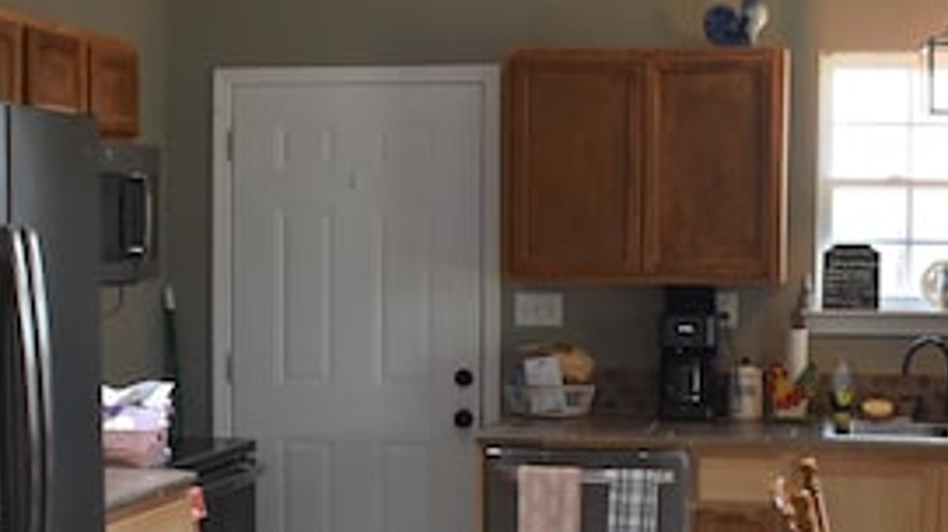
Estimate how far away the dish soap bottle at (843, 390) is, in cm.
480.5
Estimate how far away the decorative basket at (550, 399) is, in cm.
485.4
